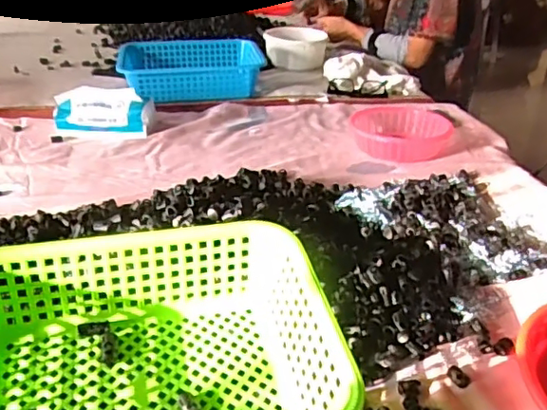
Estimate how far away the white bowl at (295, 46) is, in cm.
145.0
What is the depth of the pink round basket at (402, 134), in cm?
100.1
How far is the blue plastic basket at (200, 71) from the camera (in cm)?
123.6
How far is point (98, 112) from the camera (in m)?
0.960
